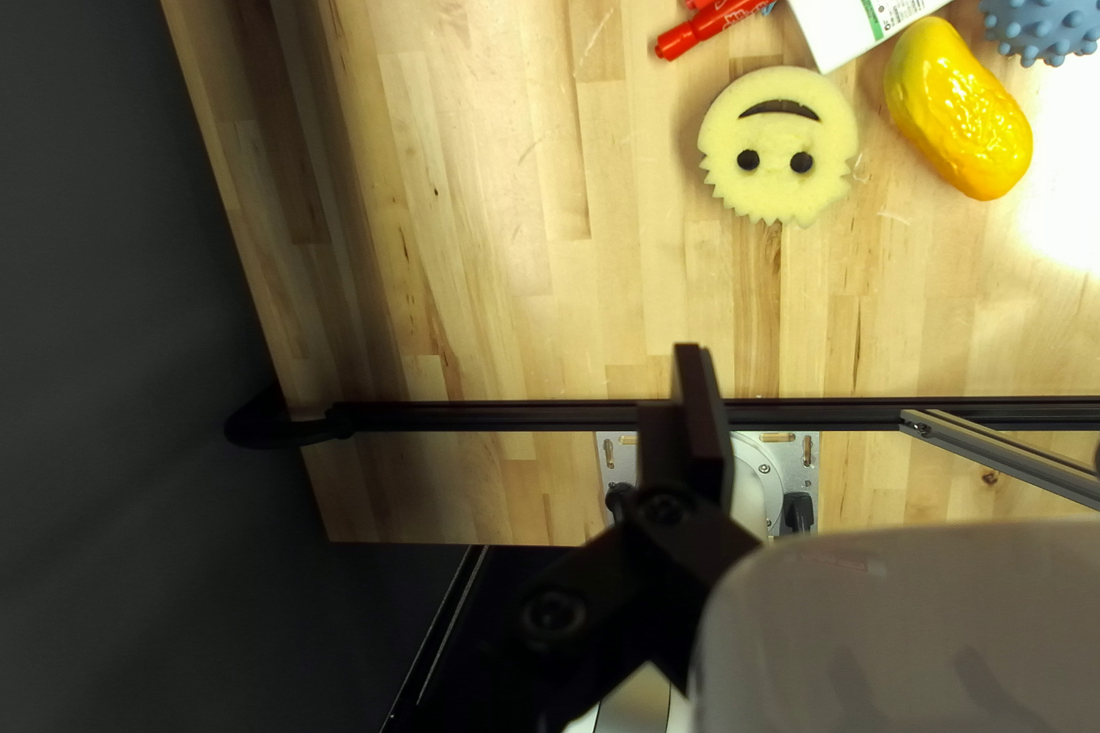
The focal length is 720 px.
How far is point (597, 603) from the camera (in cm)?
9.5
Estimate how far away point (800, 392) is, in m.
0.583
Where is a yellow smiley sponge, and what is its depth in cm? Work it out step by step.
Pixel: (778, 131)
Edge pixels: (762, 219), (792, 66)
Span in the image = √((792 - 762)² + (219 - 66)²) = 156 px
Real span ≈ 9.5 cm
Depth = focal length · real span / span in the image = 720 · 9.5 / 156 = 43.8 cm
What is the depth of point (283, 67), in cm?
52.6
